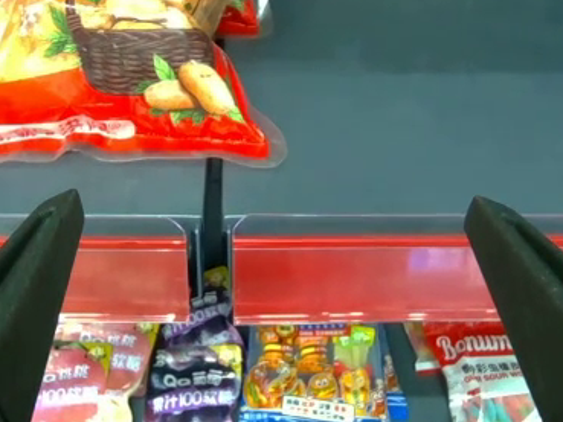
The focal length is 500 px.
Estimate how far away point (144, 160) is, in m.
0.243
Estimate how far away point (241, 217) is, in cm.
21.7
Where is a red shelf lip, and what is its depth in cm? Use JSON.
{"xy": [310, 278], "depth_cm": 21.6}
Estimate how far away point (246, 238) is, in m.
0.211
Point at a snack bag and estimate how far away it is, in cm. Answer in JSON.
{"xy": [313, 378], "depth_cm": 56.2}
